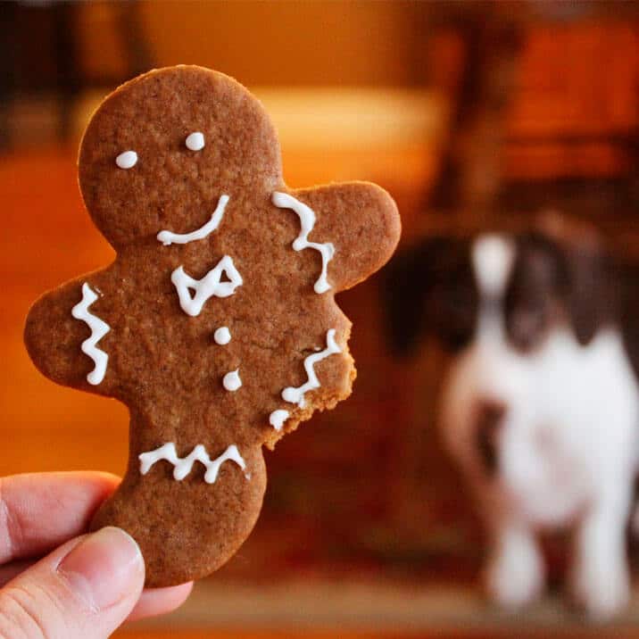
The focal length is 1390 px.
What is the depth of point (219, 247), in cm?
27.4
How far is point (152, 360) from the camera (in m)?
0.28
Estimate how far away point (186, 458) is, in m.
0.28
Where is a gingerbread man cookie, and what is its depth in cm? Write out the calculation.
Position in the image: (203, 305)
Edge pixels: (186, 580), (218, 73)
Apparent span = √((218 - 186)² + (580 - 73)²) = 508 px
Physical span ≈ 10.1 cm
Depth = focal length × physical span / apparent span = 1390 × 10.1 / 508 = 27.6 cm
